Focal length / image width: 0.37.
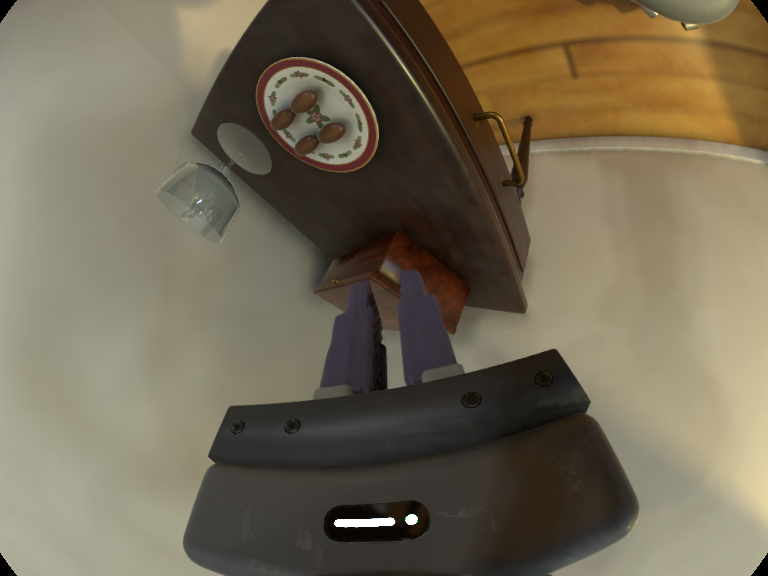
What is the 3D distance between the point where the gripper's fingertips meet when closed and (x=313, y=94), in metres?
0.19

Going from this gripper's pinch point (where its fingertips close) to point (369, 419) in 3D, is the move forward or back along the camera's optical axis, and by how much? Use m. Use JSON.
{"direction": "back", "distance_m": 0.094}

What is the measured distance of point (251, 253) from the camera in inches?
19.20

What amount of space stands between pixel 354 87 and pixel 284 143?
13.6 centimetres

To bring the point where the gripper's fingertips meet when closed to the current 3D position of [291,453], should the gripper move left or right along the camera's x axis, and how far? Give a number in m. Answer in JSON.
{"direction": "left", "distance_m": 0.024}

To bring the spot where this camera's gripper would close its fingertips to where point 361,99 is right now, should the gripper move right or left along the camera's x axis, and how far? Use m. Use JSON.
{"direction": "left", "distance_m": 0.022}

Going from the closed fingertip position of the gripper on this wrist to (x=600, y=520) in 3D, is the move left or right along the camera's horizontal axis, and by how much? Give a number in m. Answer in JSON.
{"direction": "right", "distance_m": 0.031}

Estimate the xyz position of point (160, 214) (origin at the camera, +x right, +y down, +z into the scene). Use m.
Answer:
(-0.370, -0.122, 0.351)

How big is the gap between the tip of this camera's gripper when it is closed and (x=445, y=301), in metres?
0.27

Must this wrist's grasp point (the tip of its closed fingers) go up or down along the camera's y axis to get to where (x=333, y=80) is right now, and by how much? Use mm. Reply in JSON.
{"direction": "up", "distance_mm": 177}

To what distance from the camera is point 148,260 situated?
345mm

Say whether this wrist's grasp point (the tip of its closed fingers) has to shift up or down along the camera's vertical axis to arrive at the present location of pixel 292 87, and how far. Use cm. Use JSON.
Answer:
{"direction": "up", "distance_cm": 19.5}

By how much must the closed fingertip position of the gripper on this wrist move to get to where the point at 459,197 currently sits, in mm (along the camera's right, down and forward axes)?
(75, -99, 121)

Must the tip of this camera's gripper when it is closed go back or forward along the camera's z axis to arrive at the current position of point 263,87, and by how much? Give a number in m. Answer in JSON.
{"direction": "forward", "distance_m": 0.057}

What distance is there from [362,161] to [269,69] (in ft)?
0.44

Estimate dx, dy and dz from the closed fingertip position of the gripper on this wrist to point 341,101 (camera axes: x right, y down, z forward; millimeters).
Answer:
(-41, -171, 56)

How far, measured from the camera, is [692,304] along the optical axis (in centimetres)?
27.4

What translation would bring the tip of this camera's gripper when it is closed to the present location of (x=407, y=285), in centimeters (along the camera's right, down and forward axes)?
(0.8, -0.7, -2.2)

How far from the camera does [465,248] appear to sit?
1.155 feet

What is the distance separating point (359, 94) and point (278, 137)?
0.443 ft
